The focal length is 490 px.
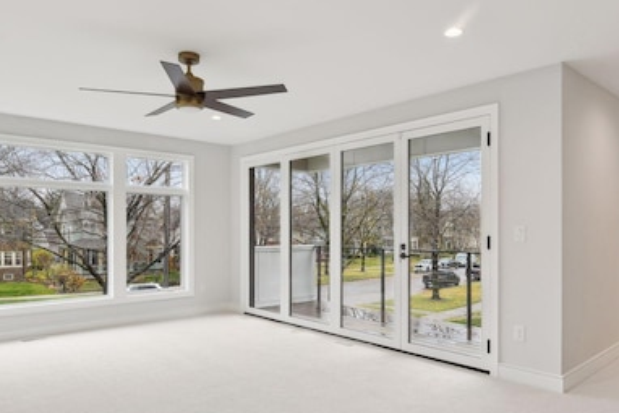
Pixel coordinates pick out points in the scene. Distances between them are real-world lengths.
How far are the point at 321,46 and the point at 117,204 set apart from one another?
3.73 meters

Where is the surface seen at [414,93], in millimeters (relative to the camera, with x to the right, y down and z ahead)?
(945, -1017, 4556)

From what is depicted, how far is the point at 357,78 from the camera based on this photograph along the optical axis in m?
4.13

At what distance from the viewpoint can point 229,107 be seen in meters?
3.72

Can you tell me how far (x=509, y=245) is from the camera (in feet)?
13.1

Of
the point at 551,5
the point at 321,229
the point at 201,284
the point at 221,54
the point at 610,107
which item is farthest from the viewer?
the point at 201,284

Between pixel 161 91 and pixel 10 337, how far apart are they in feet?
10.4

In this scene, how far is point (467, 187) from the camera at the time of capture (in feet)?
14.5

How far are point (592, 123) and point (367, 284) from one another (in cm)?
259

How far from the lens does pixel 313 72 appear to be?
3965 mm

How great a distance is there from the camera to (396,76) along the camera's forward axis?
4094mm

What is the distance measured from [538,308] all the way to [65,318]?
4985mm

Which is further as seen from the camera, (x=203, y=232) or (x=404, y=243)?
(x=203, y=232)

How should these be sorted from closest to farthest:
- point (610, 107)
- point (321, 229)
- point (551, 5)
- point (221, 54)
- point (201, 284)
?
1. point (551, 5)
2. point (221, 54)
3. point (610, 107)
4. point (321, 229)
5. point (201, 284)

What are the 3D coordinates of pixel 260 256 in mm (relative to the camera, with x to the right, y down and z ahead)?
(-687, 707, 6766)

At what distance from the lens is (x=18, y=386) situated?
3.63 m

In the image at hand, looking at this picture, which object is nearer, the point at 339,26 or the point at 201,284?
the point at 339,26

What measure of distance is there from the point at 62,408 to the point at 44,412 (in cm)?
11

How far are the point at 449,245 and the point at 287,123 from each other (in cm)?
238

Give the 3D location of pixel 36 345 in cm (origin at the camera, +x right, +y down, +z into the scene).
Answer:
(-280, 143, 489)

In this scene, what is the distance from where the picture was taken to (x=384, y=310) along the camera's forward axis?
5288 mm

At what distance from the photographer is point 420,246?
4717mm

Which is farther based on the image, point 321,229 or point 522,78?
point 321,229
